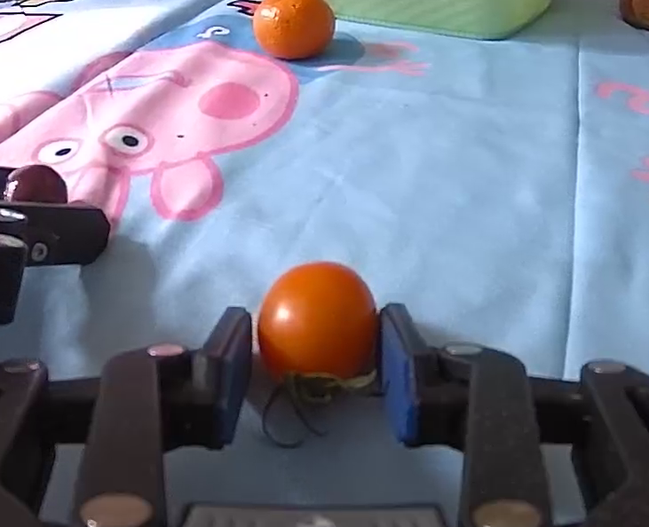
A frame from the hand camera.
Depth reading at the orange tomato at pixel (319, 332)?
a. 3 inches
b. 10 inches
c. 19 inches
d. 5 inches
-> d
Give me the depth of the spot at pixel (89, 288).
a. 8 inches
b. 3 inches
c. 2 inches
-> a
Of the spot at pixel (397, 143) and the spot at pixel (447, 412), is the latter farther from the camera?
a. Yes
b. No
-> b
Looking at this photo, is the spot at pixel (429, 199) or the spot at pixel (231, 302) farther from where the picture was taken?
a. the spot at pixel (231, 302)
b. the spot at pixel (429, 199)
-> b
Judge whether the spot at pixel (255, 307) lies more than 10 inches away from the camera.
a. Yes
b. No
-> b
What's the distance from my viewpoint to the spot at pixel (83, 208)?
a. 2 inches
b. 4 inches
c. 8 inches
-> c
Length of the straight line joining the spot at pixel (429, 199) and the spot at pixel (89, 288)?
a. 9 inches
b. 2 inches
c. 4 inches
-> c
